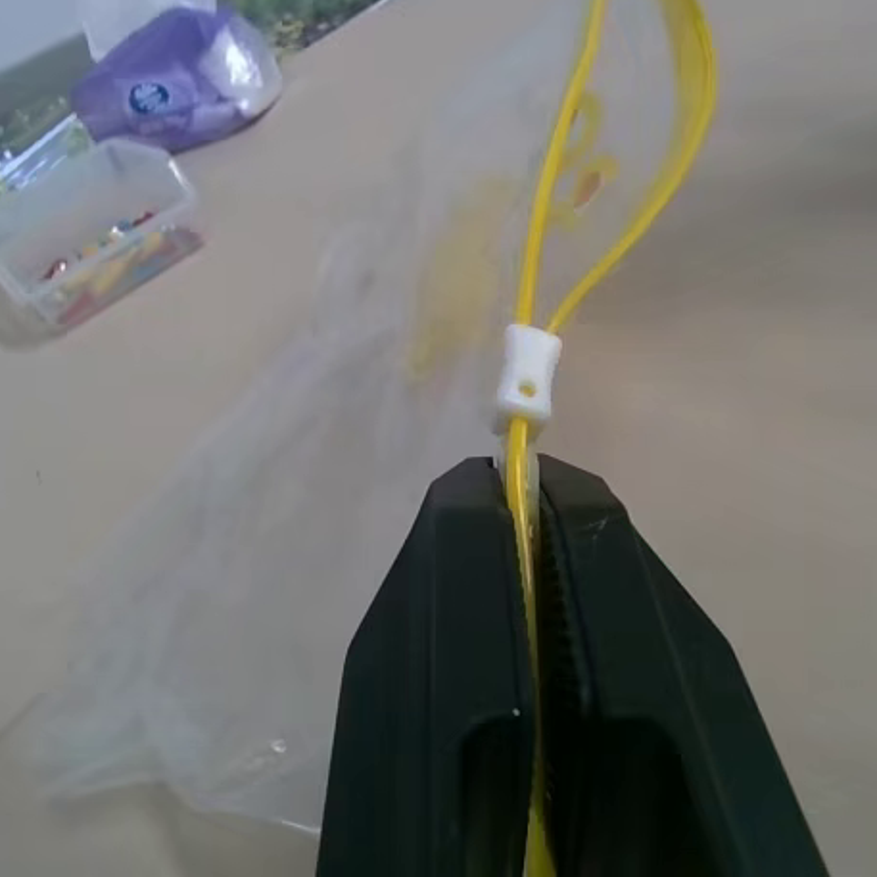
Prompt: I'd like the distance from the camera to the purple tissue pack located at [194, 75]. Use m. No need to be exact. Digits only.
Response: 0.50

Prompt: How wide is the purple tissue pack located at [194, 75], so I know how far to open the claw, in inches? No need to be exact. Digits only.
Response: 3

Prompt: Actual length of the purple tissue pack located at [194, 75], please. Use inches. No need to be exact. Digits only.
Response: 5

